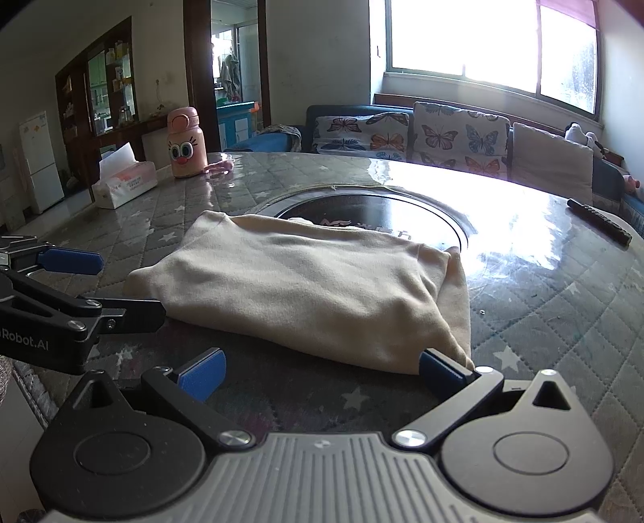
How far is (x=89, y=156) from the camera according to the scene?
9.932 ft

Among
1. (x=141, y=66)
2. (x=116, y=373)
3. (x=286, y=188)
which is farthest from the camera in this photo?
(x=141, y=66)

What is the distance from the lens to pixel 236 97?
348.2cm

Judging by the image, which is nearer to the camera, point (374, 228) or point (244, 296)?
point (244, 296)

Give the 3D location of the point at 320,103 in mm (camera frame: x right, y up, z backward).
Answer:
(-18, 1265, -1892)

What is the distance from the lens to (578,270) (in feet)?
0.893

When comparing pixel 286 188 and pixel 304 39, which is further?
pixel 304 39

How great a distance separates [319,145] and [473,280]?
1.713m

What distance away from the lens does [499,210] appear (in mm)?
409

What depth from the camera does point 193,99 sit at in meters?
2.169

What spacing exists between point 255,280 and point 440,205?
0.314 m

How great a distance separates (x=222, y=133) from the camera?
297.3 centimetres

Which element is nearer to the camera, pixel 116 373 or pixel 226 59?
pixel 116 373

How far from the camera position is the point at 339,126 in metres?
1.723

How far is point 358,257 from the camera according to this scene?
26.1 centimetres

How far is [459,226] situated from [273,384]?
12.10 inches

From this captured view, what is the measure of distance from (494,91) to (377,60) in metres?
1.024

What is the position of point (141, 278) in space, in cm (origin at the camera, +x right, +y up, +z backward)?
(-16.0, 0.1, -22.9)

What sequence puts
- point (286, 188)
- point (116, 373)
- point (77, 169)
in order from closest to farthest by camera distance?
point (116, 373) → point (286, 188) → point (77, 169)

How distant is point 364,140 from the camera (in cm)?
167.7

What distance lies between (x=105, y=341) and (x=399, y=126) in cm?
185.1

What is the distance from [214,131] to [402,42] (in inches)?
77.74

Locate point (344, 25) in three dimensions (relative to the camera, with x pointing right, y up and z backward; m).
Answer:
(0.151, 1.734, -1.487)
